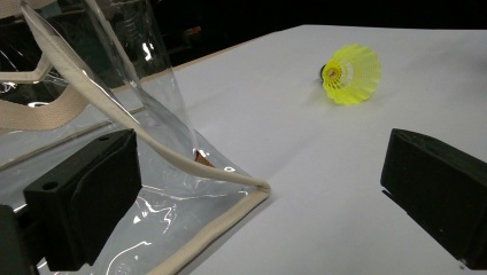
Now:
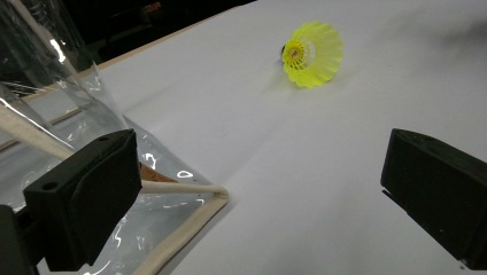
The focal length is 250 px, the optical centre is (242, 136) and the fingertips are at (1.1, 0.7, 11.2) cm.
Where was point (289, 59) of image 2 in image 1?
[327, 78]
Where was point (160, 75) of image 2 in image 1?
[207, 85]
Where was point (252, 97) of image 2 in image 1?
[291, 110]
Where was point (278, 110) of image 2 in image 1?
[316, 122]
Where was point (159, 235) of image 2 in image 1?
[204, 220]
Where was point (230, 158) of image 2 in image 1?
[271, 159]
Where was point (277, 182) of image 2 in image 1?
[315, 183]
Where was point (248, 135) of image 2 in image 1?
[288, 142]
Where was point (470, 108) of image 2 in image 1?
out of view
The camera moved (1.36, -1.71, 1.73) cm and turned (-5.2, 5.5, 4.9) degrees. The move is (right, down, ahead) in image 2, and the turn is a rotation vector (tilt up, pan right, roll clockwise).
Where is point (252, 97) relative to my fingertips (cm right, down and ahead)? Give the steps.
In image 1: (291, 110)
Lens distortion: small
Corrected for the turn = (291, 110) rotated by (5.2, -5.5, -4.9) degrees = (264, 84)
Parallax in y = 84 - 97 = -13 px
Pixels from centre = 84 - 136 = -52 px
Depth = (focal length × move down - pixels from centre × move ahead) / parallax = (250 × (-1.71) - (-52) × 1.73) / (-13) = (-427.5 - (-89.96)) / (-13) = -337.54 / (-13) = 26.0 cm
Right of the camera = (x - centre x) × depth / focal length = (252 - 242) × 26.0 / 250 = 1.0 cm
Down from the camera = (y - centre y) × depth / focal length = (97 - 136) × 26.0 / 250 = -4.1 cm
Offset = (right, down, depth) - fingertips = (1.0, -4.1, 26.0) - (1.1, 0.7, 11.2) = (-0.1, -4.8, 14.8) cm
If I closed now, would that point be between the fingertips? no
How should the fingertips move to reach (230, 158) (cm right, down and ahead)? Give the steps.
In image 1: (271, 159)
Lens distortion: small
Corrected for the turn = (271, 159) rotated by (5.2, -5.5, -4.9) degrees = (248, 135)
Parallax in y = 135 - 158 = -23 px
Pixels from centre = 135 - 136 = -1 px
Depth = (focal length × move down - pixels from centre × move ahead) / parallax = (250 × (-1.71) - (-1) × 1.73) / (-23) = (-427.5 - (-1.73)) / (-23) = -425.77 / (-23) = 18.5 cm
Right of the camera = (x - centre x) × depth / focal length = (230 - 242) × 18.5 / 250 = -0.9 cm
Down from the camera = (y - centre y) × depth / focal length = (158 - 136) × 18.5 / 250 = 1.6 cm
Offset = (right, down, depth) - fingertips = (-0.9, 1.6, 18.5) - (1.1, 0.7, 11.2) = (-2.0, 0.9, 7.3) cm
If I closed now, would that point be between the fingertips? no
